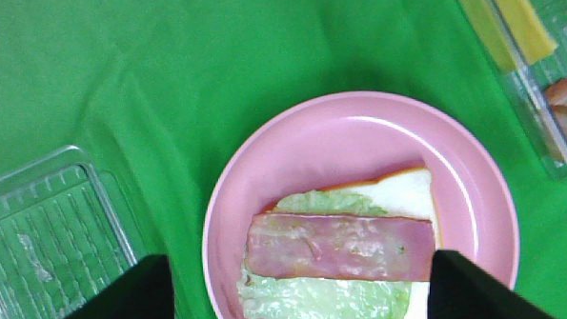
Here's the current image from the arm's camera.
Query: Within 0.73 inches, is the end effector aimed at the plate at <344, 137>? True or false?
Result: False
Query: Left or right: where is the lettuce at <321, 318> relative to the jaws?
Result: Hmm, right.
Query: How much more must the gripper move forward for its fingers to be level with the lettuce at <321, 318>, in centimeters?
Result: The lettuce at <321, 318> is 15.7 centimeters ahead.
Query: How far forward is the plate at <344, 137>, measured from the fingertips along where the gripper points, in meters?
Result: That'd be 0.214 meters.
